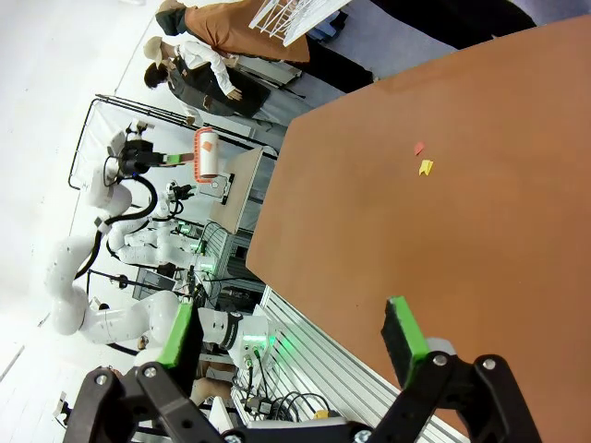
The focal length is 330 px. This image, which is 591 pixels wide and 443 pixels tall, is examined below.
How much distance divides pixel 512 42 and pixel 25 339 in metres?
4.354

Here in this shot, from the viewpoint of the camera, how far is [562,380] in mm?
240

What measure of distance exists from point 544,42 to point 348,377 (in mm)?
742

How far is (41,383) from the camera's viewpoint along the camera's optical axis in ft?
7.985

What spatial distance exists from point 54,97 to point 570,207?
404.0cm

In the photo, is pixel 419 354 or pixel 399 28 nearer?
pixel 419 354

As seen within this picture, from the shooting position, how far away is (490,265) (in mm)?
377

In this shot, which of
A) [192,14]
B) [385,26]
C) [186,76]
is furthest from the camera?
[385,26]

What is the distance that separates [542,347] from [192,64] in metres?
2.153

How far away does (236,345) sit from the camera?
3.333 ft

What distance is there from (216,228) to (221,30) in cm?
139.1

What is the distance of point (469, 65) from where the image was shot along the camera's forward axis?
488 millimetres

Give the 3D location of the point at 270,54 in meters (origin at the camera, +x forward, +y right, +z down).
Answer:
(1.704, -0.146, -0.973)

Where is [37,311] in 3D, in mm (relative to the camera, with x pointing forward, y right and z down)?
(2929, -2964, 956)

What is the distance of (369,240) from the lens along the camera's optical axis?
2.056ft

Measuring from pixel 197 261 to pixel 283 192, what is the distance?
1159mm

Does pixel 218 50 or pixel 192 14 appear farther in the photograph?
pixel 218 50

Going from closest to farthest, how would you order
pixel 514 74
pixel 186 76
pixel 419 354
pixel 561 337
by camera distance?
pixel 419 354 < pixel 561 337 < pixel 514 74 < pixel 186 76

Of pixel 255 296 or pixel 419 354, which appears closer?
pixel 419 354

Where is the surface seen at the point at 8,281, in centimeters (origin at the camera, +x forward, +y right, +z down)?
(275.9, -327.9, 61.5)

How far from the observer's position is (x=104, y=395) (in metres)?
0.084

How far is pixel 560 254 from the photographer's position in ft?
0.951

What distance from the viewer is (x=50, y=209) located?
114.57 inches
